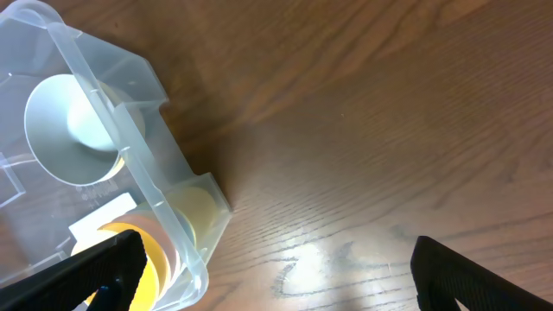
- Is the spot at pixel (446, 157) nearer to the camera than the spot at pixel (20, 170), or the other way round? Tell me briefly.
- The spot at pixel (446, 157), it seems.
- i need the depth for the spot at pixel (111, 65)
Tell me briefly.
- About 31.2 cm from the camera.
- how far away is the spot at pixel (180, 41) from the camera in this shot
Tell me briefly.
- Depth: 33.1 cm.
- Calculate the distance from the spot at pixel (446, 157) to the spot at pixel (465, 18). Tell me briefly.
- ~14.1 cm
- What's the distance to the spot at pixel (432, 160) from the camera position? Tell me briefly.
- Somewhere near 30.4 cm.
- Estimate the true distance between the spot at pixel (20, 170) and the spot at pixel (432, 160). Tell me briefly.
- About 55.5 cm apart.
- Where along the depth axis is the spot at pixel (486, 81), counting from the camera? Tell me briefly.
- Around 28.1 cm.
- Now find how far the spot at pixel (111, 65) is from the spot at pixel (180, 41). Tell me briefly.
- 8.0 cm
